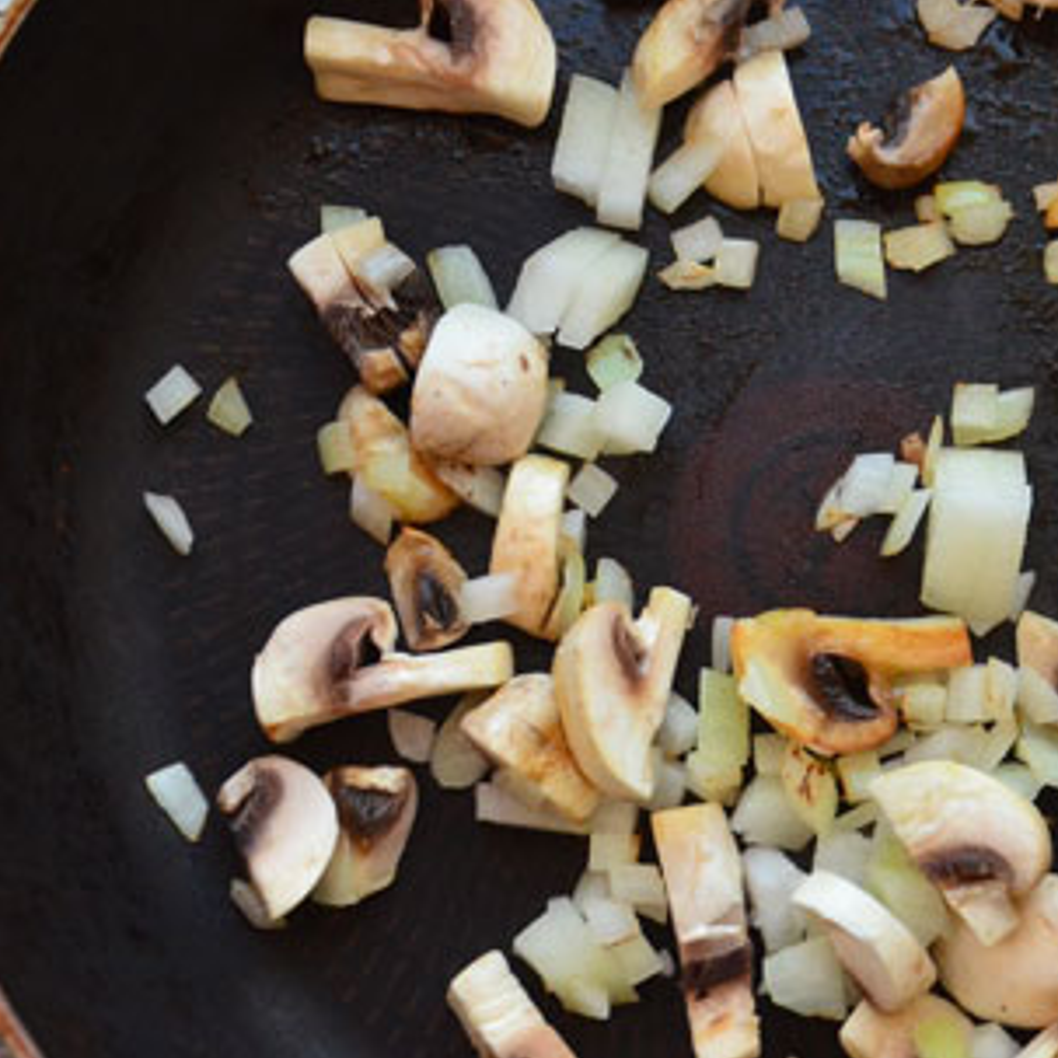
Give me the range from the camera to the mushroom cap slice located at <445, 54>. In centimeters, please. 39.7
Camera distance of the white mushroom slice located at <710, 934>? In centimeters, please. 38.3
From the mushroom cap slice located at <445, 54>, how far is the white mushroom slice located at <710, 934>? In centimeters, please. 12.6
